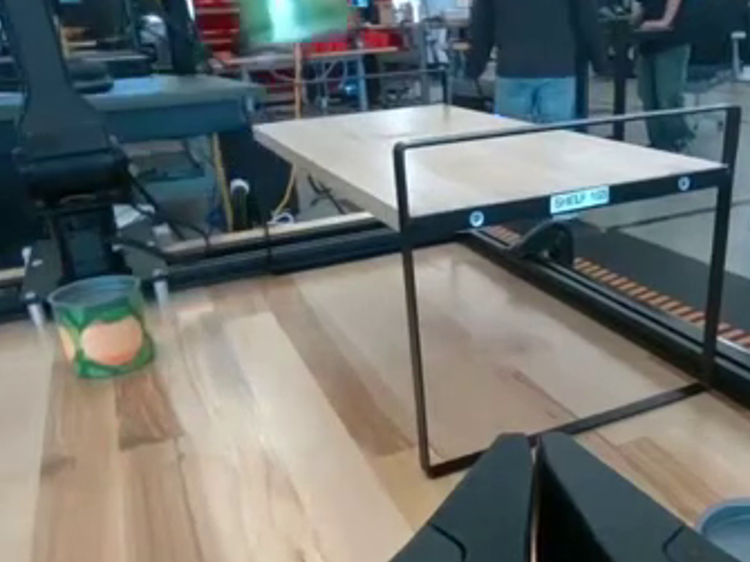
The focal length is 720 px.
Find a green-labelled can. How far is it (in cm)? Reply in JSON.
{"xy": [99, 307], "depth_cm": 52.3}
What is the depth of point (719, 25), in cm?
355.7
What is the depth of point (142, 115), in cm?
108.5
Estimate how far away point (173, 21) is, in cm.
144.9
